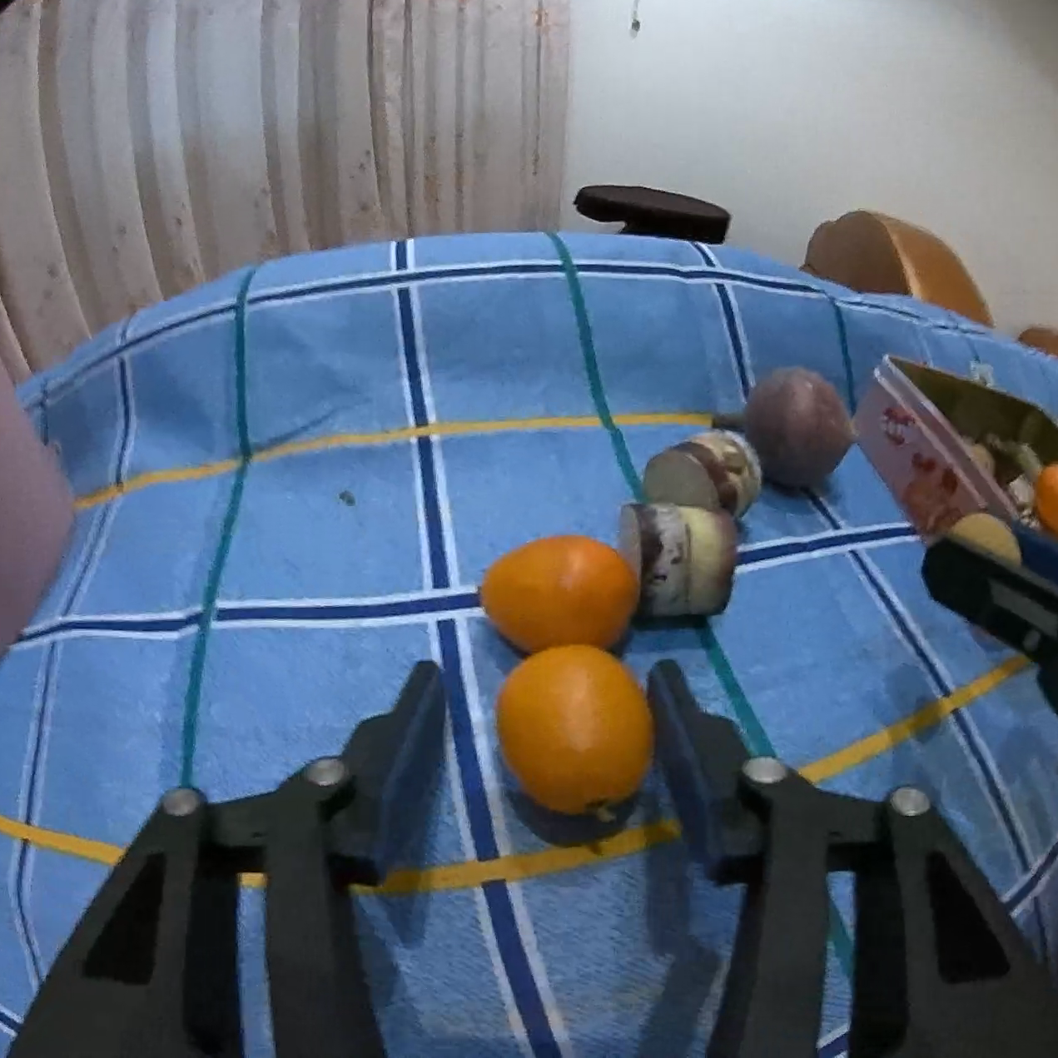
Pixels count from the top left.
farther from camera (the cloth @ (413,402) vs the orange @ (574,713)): The cloth.
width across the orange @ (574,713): 0.034 metres.
